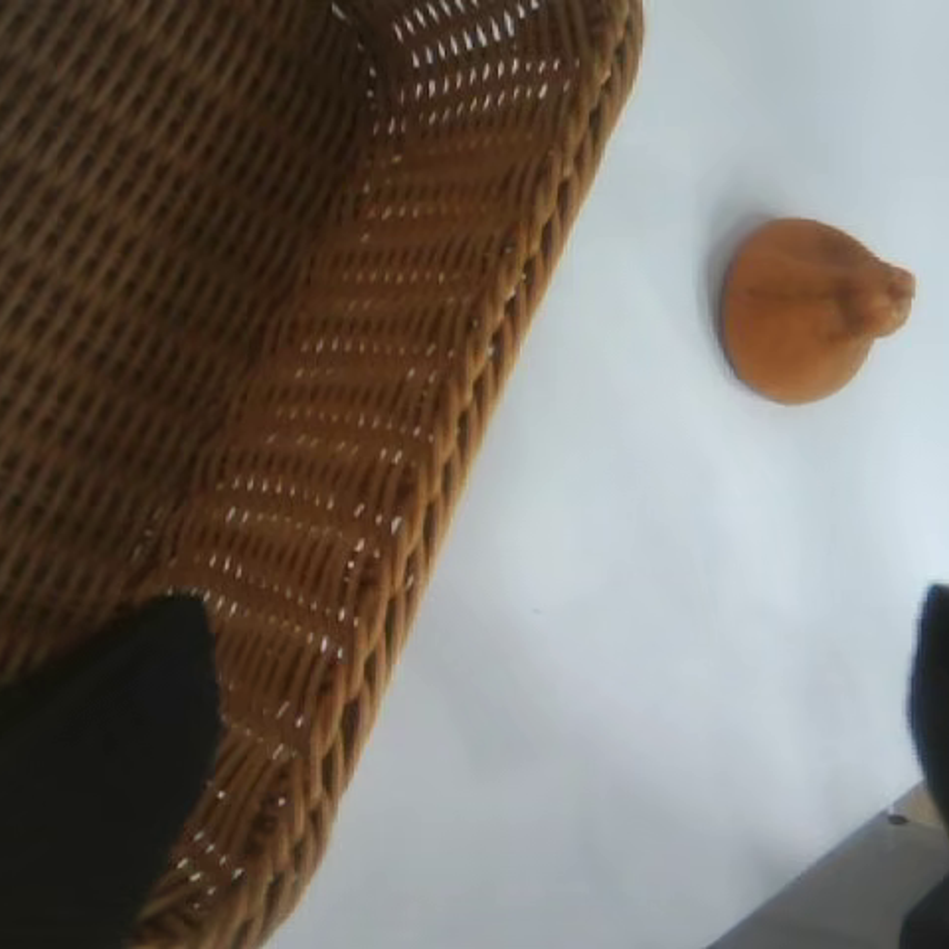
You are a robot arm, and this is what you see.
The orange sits 44.3 cm from the camera.
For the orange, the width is 7.4 cm.
